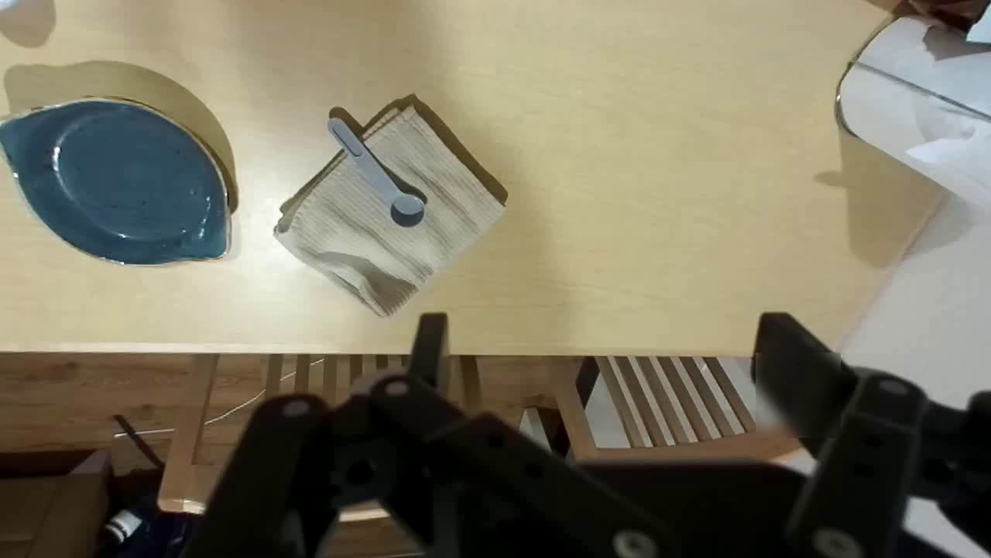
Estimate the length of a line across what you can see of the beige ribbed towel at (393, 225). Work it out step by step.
True size ≈ 18.7 cm
Edges: (333, 159), (436, 273)
Size in the image = √((436 - 333)² + (273 - 159)²) = 154 px
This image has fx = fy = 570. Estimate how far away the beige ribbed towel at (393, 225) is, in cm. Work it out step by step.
Distance from the camera = focal length × true size / size in the image = 570 × 18.7 / 154 = 69.2 cm
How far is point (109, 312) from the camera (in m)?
0.676
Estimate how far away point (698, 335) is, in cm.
92.5
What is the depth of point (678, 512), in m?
0.086
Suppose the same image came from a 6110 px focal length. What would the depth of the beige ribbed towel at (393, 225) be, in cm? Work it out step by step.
Distance from the camera = focal length × true size / size in the image = 6110 × 18.7 / 154 = 741.9 cm
